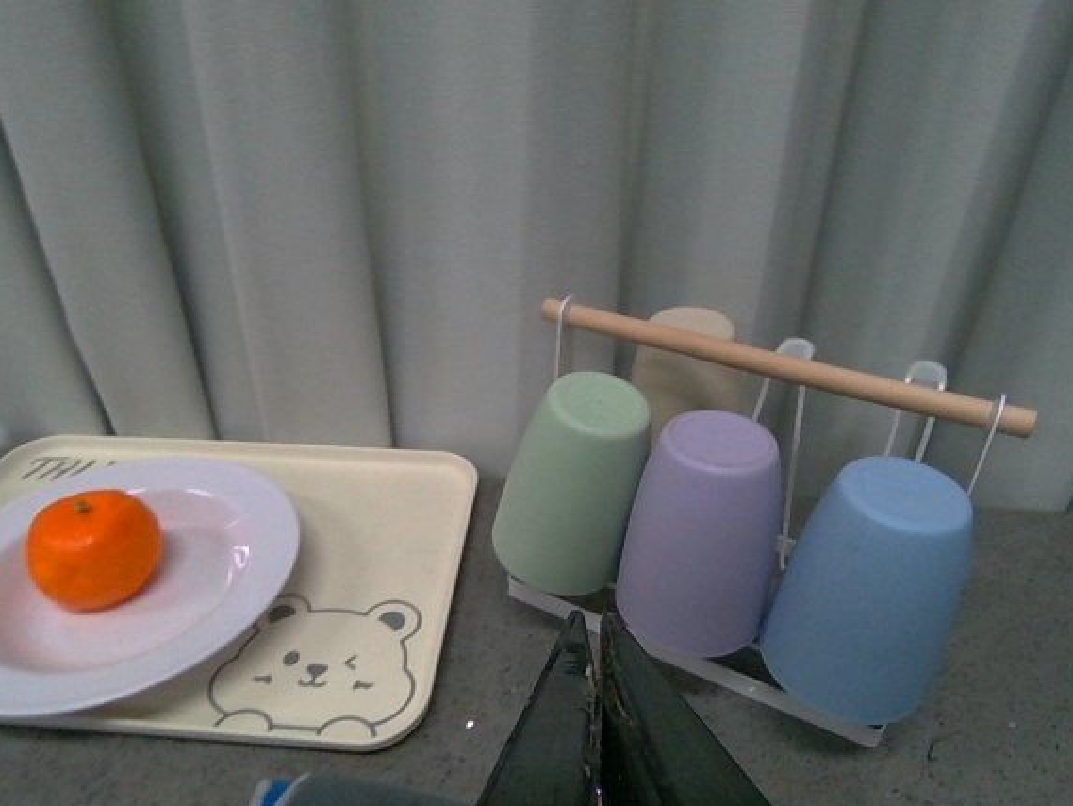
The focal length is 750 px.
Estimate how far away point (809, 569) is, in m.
0.325
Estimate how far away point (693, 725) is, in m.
0.079
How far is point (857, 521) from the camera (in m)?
0.302
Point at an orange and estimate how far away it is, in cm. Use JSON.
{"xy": [93, 546], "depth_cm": 43.9}
